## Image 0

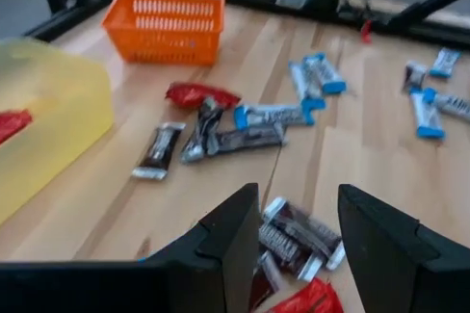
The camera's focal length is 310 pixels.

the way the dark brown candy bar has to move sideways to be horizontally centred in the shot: left.
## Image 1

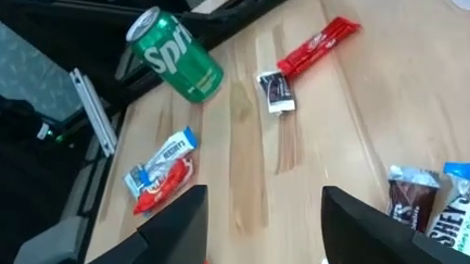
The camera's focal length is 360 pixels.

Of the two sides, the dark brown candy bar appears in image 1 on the right.
